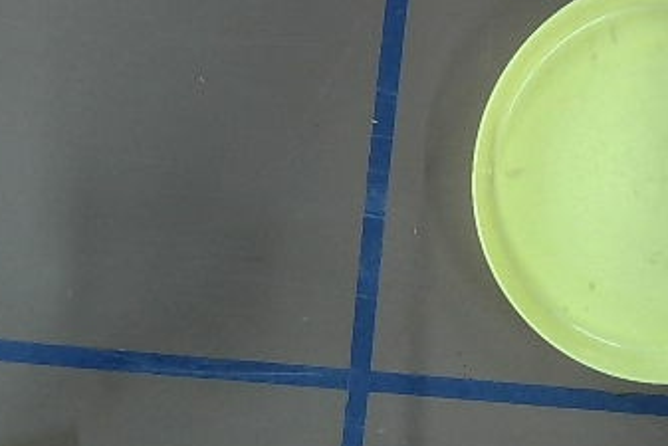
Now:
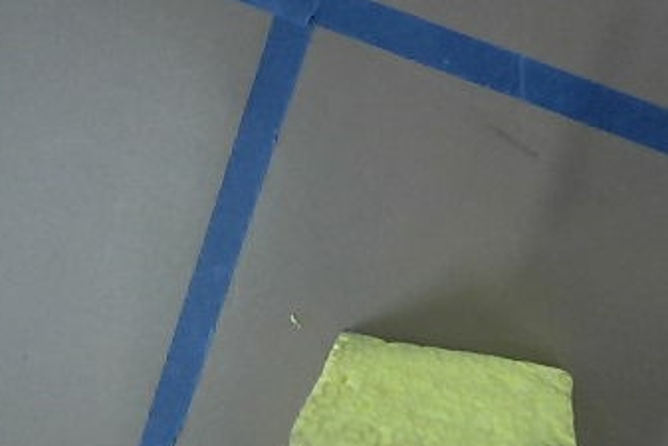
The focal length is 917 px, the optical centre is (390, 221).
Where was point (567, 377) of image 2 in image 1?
out of view
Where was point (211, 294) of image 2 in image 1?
out of view
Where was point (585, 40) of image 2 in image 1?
out of view
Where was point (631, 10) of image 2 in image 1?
out of view
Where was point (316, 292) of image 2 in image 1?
out of view
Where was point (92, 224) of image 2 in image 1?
out of view
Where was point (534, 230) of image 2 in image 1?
out of view
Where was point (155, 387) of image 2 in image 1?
out of view
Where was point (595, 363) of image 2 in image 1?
out of view
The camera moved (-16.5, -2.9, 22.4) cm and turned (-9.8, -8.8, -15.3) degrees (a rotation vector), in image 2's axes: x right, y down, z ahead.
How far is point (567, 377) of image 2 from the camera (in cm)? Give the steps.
Match in image 1: out of view, so can't triangulate
Depth ≈ 22.6 cm
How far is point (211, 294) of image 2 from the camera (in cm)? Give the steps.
Match in image 1: out of view, so can't triangulate
Depth ≈ 23.9 cm
